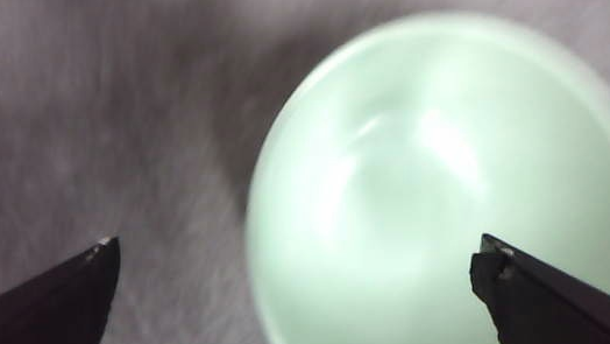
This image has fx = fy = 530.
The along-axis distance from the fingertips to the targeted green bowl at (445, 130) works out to 8.8 centimetres.
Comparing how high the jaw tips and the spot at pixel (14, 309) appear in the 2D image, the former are higher.
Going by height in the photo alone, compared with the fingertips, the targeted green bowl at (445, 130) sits higher.
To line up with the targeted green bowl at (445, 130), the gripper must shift right.
